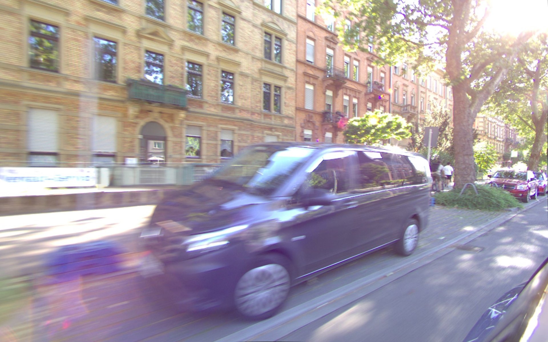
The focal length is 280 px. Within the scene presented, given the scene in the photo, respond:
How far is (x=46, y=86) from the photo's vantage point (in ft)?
39.4

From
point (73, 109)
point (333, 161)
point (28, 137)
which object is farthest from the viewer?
point (73, 109)

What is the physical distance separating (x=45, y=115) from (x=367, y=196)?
551 inches

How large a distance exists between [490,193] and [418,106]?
2889 centimetres

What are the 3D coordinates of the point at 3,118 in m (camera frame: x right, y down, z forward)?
(-10.51, -1.88, 11.18)

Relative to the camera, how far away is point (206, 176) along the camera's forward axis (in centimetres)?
416

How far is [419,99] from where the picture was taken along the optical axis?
3626cm

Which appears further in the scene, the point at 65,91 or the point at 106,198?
the point at 65,91

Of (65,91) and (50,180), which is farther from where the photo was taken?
(65,91)

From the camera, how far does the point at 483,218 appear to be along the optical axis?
339 inches

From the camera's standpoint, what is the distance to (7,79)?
36.8 ft

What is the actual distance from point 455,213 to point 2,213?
497 inches

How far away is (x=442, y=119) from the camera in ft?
95.1

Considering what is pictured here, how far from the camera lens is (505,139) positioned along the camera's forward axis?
6818 centimetres

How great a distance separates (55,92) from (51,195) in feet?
22.8

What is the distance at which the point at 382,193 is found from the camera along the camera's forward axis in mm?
4131

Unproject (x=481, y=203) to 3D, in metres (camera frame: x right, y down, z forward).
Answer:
(7.92, 1.30, 10.62)

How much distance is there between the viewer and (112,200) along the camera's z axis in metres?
8.36

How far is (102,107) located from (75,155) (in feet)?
8.08

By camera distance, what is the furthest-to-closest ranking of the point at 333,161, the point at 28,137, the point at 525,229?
the point at 28,137 → the point at 525,229 → the point at 333,161

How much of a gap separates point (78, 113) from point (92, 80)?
1131cm

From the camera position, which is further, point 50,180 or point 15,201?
point 50,180

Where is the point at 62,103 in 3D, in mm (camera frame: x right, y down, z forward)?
(-9098, -2711, 12426)
